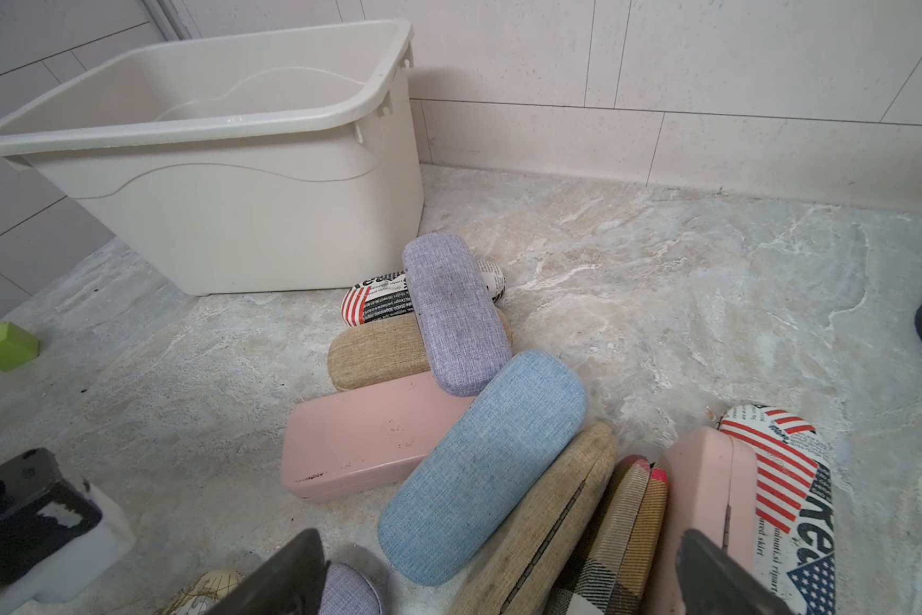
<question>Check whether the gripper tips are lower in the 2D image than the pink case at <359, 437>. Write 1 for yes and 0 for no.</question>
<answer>1</answer>
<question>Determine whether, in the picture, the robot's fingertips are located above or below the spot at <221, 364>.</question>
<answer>below</answer>
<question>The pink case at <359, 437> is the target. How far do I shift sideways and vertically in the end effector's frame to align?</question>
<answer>left: 102 mm / down: 92 mm</answer>
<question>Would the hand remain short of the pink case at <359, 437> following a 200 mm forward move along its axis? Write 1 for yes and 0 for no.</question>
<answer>0</answer>
